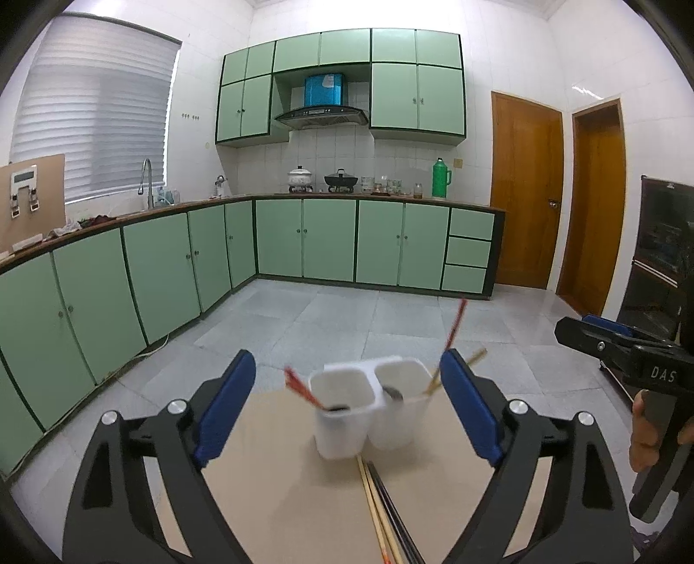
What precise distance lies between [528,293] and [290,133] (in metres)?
2.918

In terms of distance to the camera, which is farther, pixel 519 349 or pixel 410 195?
pixel 410 195

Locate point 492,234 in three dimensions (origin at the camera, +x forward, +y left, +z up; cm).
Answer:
(184.6, -113.9, 39.4)

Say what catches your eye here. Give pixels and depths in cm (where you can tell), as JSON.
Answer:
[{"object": "white two-cup holder", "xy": [369, 408], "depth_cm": 26.0}, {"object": "tan table", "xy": [278, 486], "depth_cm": 25.5}, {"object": "loose chopsticks", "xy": [382, 516]}]

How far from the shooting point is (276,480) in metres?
0.263

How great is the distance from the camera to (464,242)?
6.325 feet

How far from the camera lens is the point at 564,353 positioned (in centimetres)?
126.9

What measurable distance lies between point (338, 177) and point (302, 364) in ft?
5.123

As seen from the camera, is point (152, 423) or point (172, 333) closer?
point (152, 423)

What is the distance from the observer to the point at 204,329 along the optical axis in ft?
4.984

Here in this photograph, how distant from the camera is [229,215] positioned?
1.859 m

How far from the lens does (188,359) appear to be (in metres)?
1.203

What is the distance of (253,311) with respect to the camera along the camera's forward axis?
1.792 m

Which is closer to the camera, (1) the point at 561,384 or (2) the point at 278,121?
(1) the point at 561,384

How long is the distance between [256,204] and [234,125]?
86.8cm

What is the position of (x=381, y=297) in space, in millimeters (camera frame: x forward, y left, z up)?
(2099, -265, -104)

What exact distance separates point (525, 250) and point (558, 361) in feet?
4.827

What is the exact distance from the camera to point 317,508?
230 millimetres
